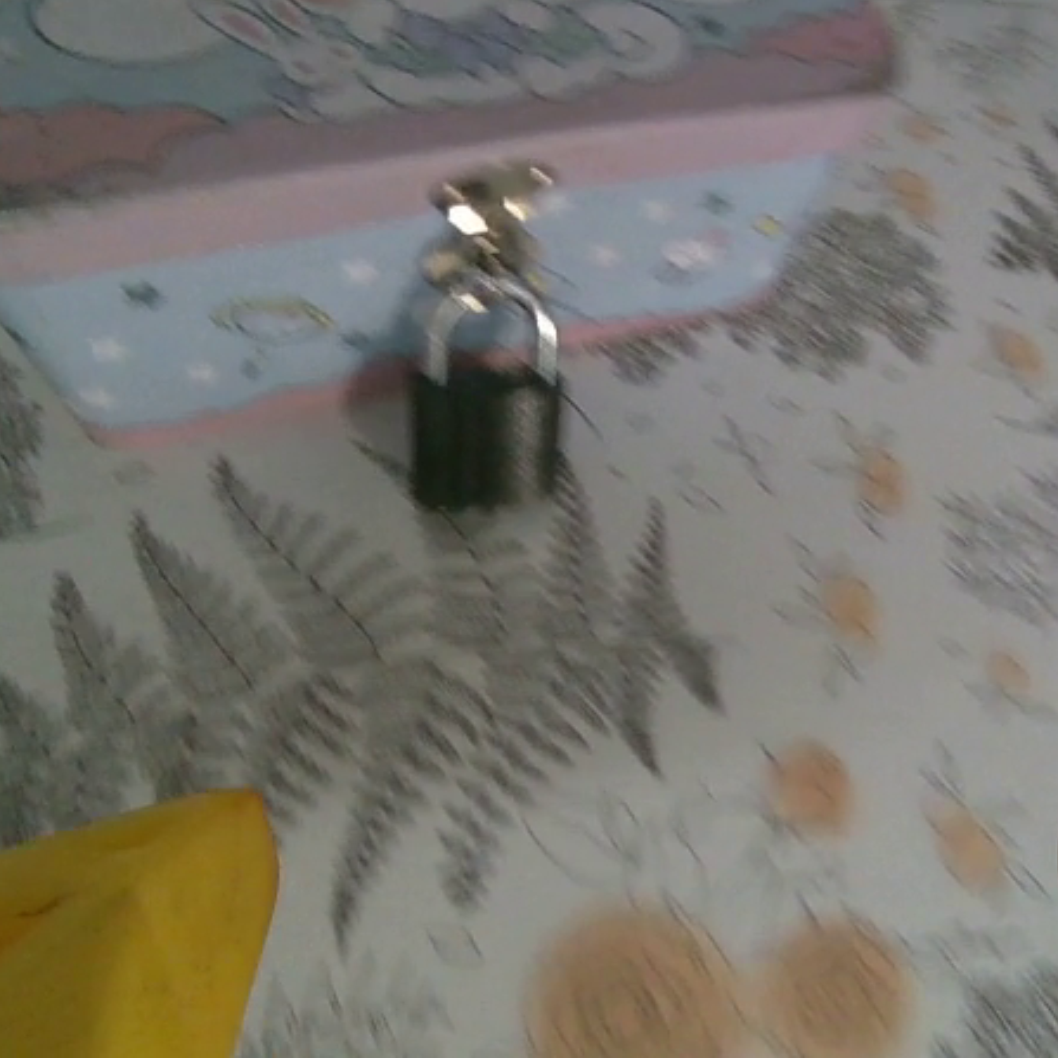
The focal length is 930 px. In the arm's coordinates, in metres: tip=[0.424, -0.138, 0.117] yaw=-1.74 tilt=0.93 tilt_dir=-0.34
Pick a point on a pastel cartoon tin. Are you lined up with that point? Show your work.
Pastel cartoon tin: at (384, 159)
Spot straight below the gripper: (553, 885)
Error right in the picture ≈ -0.041 m
Error up in the picture ≈ 0.101 m
Picture right, in the arm's axes = (cos(yaw), sin(yaw)) = (cos(-1.74), sin(-1.74)) = (-0.168, -0.986)
Picture up, in the arm's axes = (-sin(yaw), cos(yaw)) = (0.986, -0.168)
Move = error right * picture right + error up * picture up = -0.041 * (-0.168, -0.986) + 0.101 * (0.986, -0.168) = (0.106, 0.023) m
Goal = tip + move = (0.424, -0.138) + (0.106, 0.023) = (0.530, -0.115) m
Distance to move = sqrt(0.106^2 + 0.023^2) = 0.108 m
Lined up (within 0.02 m)? 0.108 >= 0.02, so no
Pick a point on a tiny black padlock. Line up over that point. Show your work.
Tiny black padlock: at (481, 413)
Spot straight below the gripper: (553, 885)
Error right in the picture ≈ -0.022 m
Error up in the picture ≈ 0.087 m
Picture right, in the arm's axes = (cos(yaw), sin(yaw)) = (cos(-1.74), sin(-1.74)) = (-0.168, -0.986)
Picture up, in the arm's axes = (-sin(yaw), cos(yaw)) = (0.986, -0.168)
Move = error right * picture right + error up * picture up = -0.022 * (-0.168, -0.986) + 0.087 * (0.986, -0.168) = (0.089, 0.007) m
Goal = tip + move = (0.424, -0.138) + (0.089, 0.007) = (0.513, -0.131) m
Distance to move = sqrt(0.089^2 + 0.007^2) = 0.089 m
Lined up already (within 0.02 m)? 0.089 >= 0.02, so no
